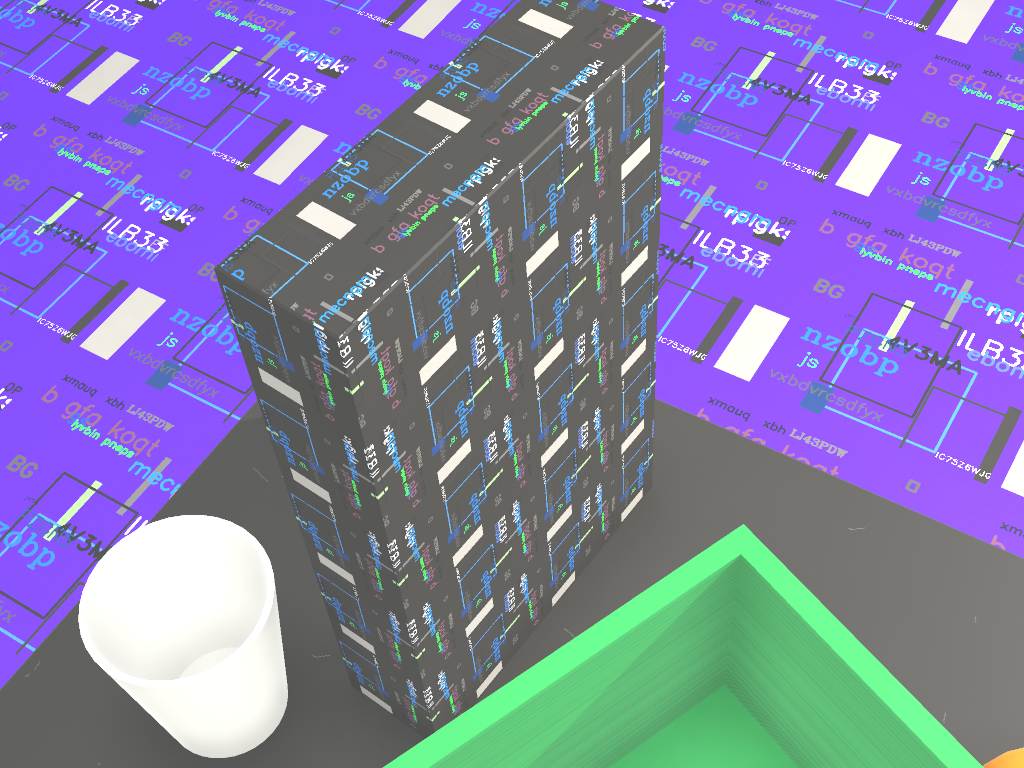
[request] Which of the two, the box near [467, 348] or point [134, 334], is further from the camera?
[reply] point [134, 334]
[request] Distance from the cup near [187, 627] to the box near [467, 348]? No need to be exact.
[reply] about 0.26m
[request] How far would I have to move to get from point [132, 159] to point [397, 685] in a straight line? No need to be exact.
[reply] about 1.77m
[request] Point [397, 685] is how far from the camera? No need to be exact.
[reply] about 0.63m
[request] What is the depth value of the cup near [187, 627]? No need to be exact.
[reply] about 0.67m
